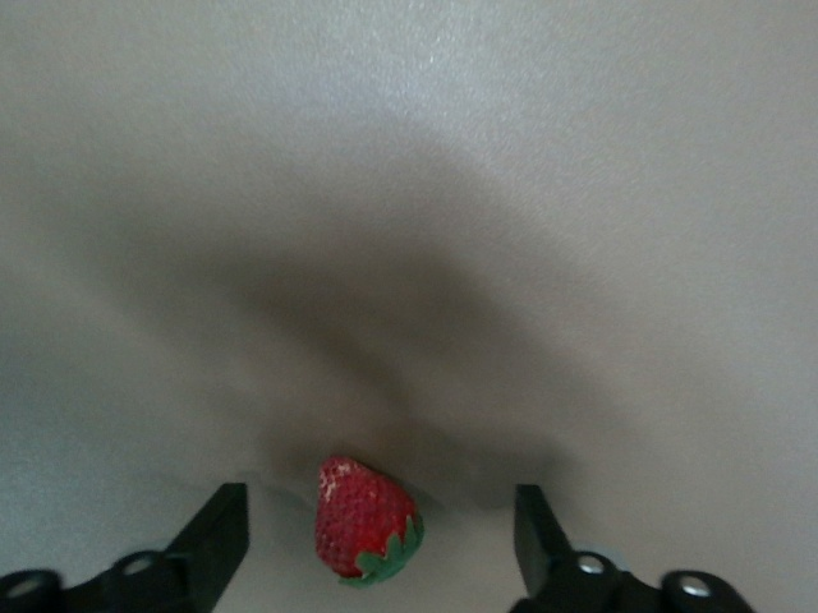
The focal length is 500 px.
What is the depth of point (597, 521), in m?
0.165
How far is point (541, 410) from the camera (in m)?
0.150
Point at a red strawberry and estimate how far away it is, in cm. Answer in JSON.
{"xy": [367, 522], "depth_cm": 13.8}
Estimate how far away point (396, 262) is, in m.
0.132
